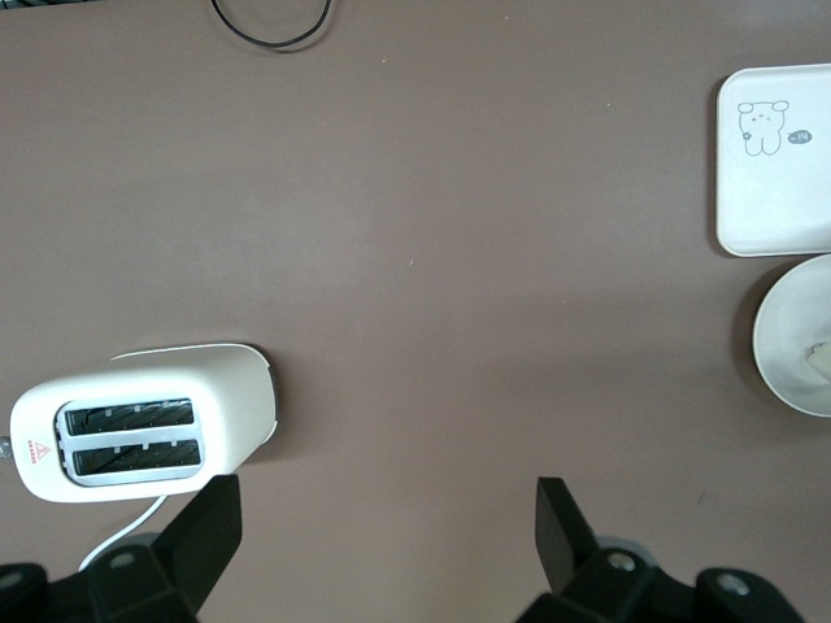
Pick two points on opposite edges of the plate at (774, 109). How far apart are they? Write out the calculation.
True size ≈ 22.4 cm
Edges: (773, 68), (773, 255)
Size in the image = 255 − 68 = 187 px
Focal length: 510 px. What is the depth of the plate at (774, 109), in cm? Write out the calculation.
Distance from the camera = focal length × true size ÷ size in the image = 510 × 22.4 ÷ 187 = 61.1 cm
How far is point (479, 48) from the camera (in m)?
0.609
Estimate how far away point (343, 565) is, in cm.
66.8
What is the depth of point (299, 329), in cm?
64.2
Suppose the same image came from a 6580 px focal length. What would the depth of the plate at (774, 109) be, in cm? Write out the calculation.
Distance from the camera = focal length × true size ÷ size in the image = 6580 × 22.4 ÷ 187 = 788.2 cm
